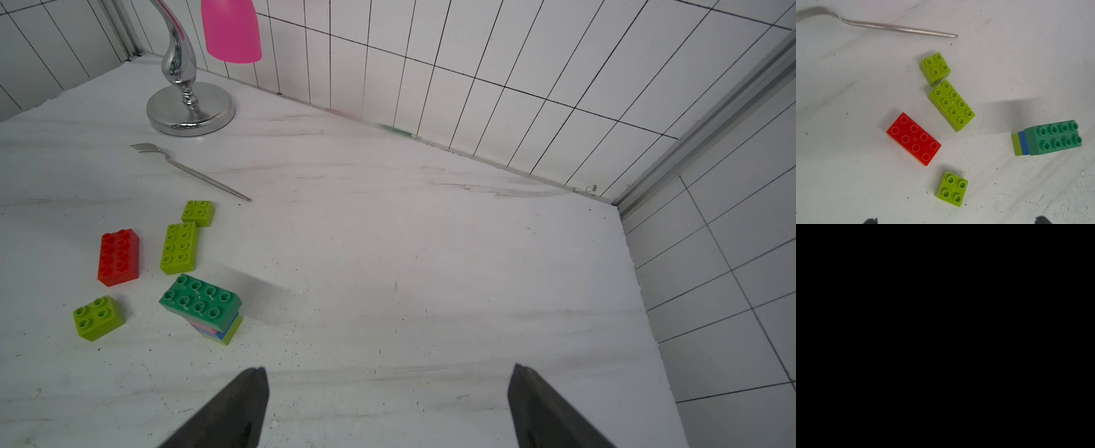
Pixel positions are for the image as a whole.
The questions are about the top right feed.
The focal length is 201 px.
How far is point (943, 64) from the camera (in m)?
0.29
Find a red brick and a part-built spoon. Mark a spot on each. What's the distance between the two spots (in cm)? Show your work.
Red brick: pixel (914, 138), depth ≈ 25.3 cm
Part-built spoon: pixel (1054, 138), depth ≈ 24.9 cm
Offset across the image ≈ 17.4 cm
Depth offset = 25.3 - 24.9 = 0.4 cm
Total distance = sqrt(offset across the image^2 + depth offset^2) = sqrt(17.4^2 + 0.4^2) = 17.4 cm
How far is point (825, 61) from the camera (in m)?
0.26
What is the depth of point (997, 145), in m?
0.30
